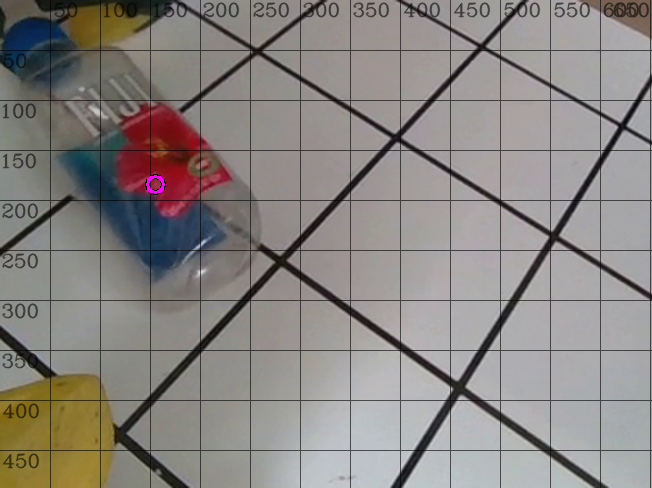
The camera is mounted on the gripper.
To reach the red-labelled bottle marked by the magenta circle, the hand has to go left.
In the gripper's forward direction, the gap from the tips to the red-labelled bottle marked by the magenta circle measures 0.182 meters.
